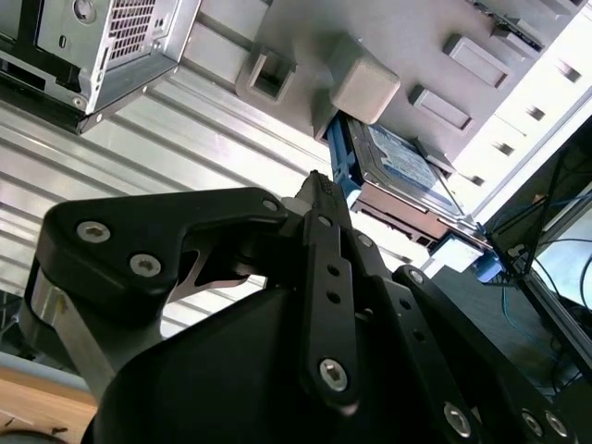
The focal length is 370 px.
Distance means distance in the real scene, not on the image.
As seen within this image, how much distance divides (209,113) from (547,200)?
1178 millimetres

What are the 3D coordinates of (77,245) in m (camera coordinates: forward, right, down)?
(0.070, -0.042, 0.005)

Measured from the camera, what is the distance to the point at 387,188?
0.698 feet

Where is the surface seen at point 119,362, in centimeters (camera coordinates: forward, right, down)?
(6.6, -3.2, 2.6)

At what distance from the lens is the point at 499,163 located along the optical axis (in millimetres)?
366

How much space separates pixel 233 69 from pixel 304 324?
0.981 ft

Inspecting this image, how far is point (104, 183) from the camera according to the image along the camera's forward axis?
15.17 inches

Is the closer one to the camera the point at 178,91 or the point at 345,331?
the point at 345,331

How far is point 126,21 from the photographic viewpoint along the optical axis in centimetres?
20.7

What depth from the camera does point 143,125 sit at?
352mm

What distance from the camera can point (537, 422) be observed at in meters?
0.077

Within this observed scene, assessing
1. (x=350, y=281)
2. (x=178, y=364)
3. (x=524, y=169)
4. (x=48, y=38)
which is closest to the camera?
(x=178, y=364)

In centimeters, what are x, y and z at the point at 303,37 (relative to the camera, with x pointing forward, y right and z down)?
(30.3, 0.7, -15.2)

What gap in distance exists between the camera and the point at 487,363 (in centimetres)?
8.9

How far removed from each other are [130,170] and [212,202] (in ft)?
1.034

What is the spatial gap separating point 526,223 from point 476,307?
0.463 meters

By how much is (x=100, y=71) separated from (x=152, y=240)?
5.14 inches

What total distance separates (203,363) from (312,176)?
105 millimetres

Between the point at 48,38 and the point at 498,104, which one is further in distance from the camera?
the point at 498,104

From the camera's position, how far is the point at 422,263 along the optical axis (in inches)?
17.10

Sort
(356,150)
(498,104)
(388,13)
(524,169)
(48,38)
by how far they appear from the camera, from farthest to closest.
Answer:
(524,169), (498,104), (388,13), (356,150), (48,38)

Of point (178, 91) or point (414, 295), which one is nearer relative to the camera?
point (414, 295)

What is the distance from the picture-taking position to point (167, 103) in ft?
1.116
